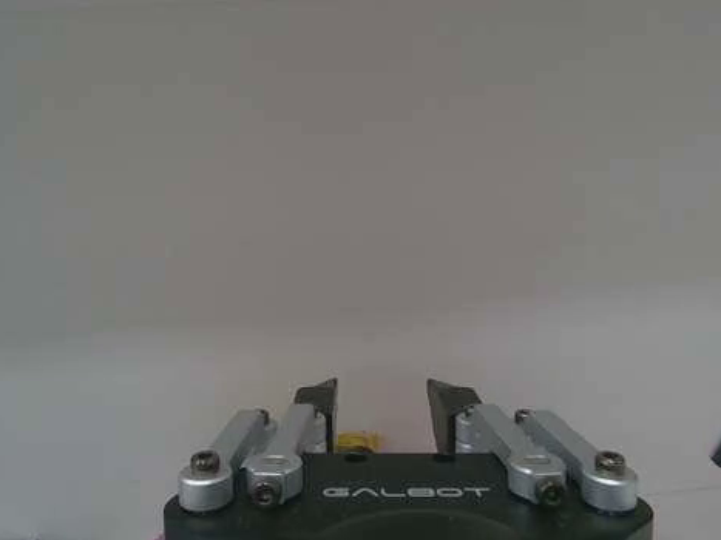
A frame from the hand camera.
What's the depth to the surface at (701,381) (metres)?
0.447 metres or so.
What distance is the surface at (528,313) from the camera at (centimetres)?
Around 43.5 centimetres.
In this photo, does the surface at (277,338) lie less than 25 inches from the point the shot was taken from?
Yep.
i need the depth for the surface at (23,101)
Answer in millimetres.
Depth: 365 millimetres.
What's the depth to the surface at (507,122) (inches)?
The camera is 15.8 inches from the surface at (507,122).
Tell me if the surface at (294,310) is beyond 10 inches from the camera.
Yep.
